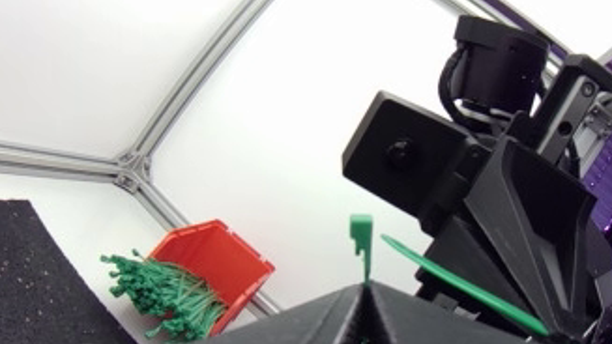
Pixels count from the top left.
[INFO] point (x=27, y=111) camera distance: 60 centimeters
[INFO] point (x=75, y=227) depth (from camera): 63 centimeters
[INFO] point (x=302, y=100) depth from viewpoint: 87 centimeters
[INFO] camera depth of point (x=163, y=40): 79 centimeters
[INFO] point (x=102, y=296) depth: 53 centimeters
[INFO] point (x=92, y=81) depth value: 70 centimeters
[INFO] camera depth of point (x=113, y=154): 89 centimeters
